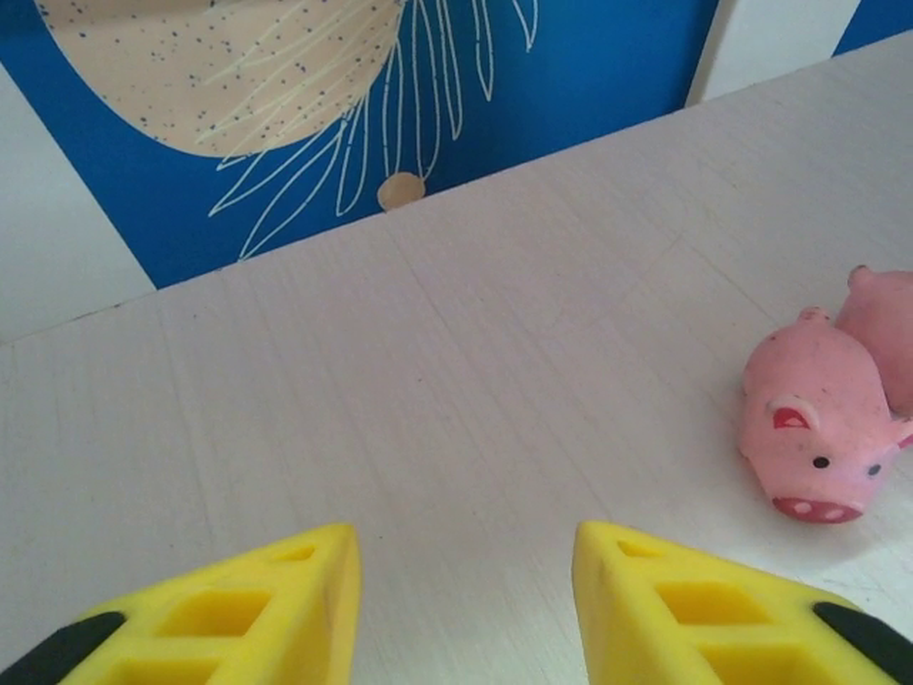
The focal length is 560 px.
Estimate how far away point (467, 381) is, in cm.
15.9
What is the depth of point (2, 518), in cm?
13.9
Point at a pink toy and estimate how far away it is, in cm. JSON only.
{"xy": [819, 441], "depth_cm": 11.9}
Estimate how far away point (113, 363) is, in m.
0.166
